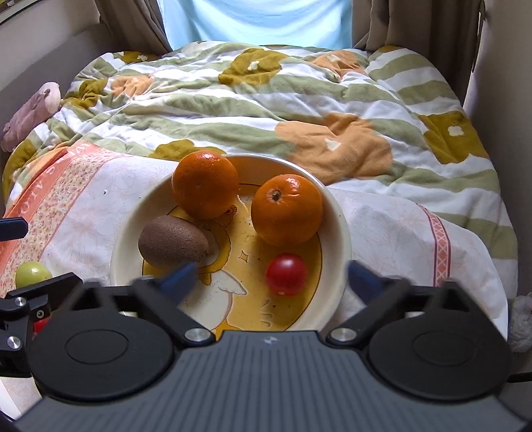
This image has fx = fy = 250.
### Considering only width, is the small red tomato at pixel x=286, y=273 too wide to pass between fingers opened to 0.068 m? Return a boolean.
False

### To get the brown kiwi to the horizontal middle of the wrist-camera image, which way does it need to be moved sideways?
right

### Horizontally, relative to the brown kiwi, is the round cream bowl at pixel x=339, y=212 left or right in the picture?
right

